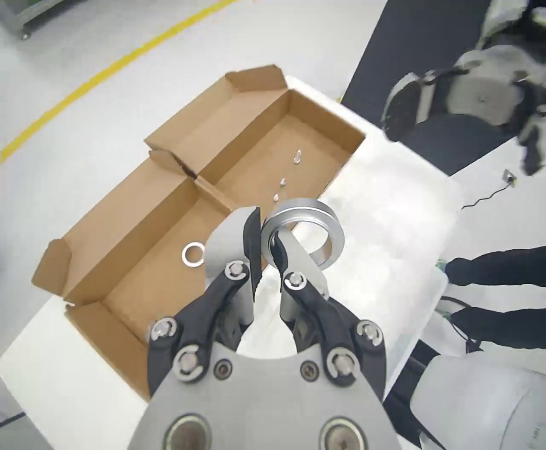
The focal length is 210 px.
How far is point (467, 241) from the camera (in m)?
1.247
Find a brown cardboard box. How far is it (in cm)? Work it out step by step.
Pixel: (224, 154)
Edges: (85, 337), (293, 90)
Span in the image = sqrt((293 - 85)^2 + (337 - 90)^2) = 323 px
Actual span: about 65.1 cm
Depth = focal length * actual span / span in the image = 210 * 65.1 / 323 = 42.3 cm
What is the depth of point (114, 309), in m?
0.383
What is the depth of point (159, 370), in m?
0.061
